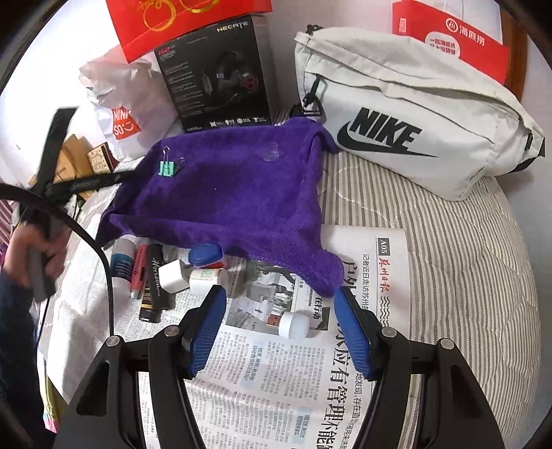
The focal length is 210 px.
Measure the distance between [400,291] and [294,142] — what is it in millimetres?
250

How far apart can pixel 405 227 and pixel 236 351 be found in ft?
0.736

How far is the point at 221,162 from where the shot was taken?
325 millimetres

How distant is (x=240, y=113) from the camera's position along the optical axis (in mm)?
366

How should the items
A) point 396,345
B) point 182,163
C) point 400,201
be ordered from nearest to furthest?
point 396,345 < point 400,201 < point 182,163

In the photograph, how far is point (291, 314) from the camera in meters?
0.168

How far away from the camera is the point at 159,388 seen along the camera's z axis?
0.044 meters

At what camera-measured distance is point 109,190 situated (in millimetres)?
371

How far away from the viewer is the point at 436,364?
5.2 cm

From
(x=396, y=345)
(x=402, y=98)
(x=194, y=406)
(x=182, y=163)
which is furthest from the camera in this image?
(x=182, y=163)

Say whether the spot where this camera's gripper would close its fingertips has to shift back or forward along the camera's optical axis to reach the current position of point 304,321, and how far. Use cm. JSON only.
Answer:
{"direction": "forward", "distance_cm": 3.6}

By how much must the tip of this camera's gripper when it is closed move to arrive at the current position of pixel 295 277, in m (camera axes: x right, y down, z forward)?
(0.014, 0.005, 0.075)

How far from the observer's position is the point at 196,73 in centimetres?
29.2

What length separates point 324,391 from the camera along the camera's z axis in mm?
135

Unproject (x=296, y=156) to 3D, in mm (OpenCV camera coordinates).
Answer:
(24, -116, 300)

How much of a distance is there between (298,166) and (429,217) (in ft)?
0.631

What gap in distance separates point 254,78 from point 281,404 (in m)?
0.448

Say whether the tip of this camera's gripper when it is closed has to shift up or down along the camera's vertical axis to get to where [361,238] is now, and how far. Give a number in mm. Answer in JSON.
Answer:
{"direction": "up", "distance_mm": 33}

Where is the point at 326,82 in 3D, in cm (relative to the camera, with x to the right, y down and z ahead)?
(6.2, -20.7, 22.9)

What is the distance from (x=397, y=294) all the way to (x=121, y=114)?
55.1cm

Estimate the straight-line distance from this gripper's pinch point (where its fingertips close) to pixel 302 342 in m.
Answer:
0.073

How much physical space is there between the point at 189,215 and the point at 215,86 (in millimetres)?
259

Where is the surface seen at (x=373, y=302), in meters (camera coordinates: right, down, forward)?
(0.086, 0.062, 0.177)

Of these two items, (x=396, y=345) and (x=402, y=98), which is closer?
(x=396, y=345)

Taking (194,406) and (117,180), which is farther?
(117,180)

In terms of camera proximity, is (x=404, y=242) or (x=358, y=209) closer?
(x=404, y=242)

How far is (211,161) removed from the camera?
0.332m
